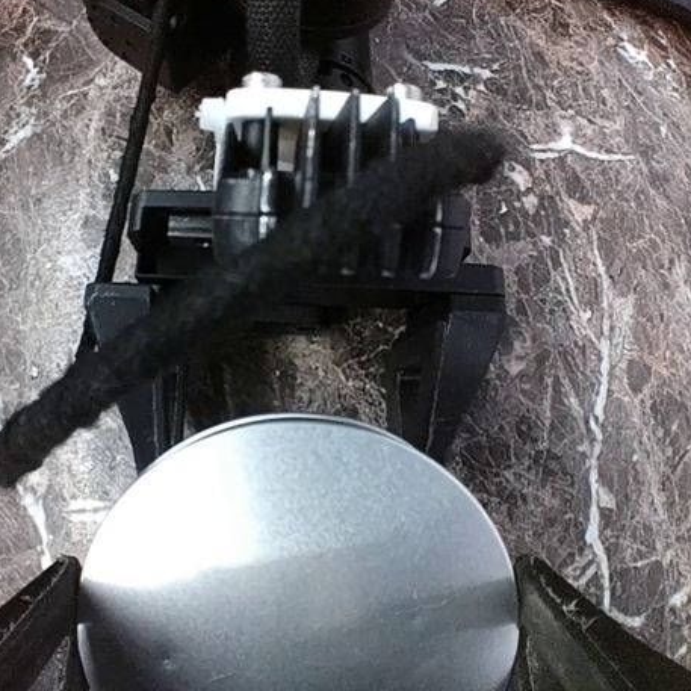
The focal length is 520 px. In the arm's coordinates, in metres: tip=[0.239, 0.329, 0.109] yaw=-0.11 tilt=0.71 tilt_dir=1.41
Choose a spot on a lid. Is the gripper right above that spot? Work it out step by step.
Lid: pixel (297, 563)
Where the gripper would land: (296, 591)
Gap right in the image: about 0.000 m
Gap up in the image: about 0.008 m
Image right, in the arm's axes = (cos(yaw), sin(yaw)) = (cos(-0.11), sin(-0.11)) = (0.994, -0.110)
Image up, in the arm's axes = (-sin(yaw), cos(yaw)) = (0.110, 0.994)
Move = gap right * image right + gap up * image up = 0.000 * (0.994, -0.110) + 0.008 * (0.110, 0.994) = (0.001, 0.008) m
Target = tip + move = (0.239, 0.329) + (0.001, 0.008) = (0.240, 0.337) m
Length of the move = sqrt(0.001^2 + 0.008^2) = 0.008 m
Lined up (within 0.02 m)? 0.008 < 0.02, so yes
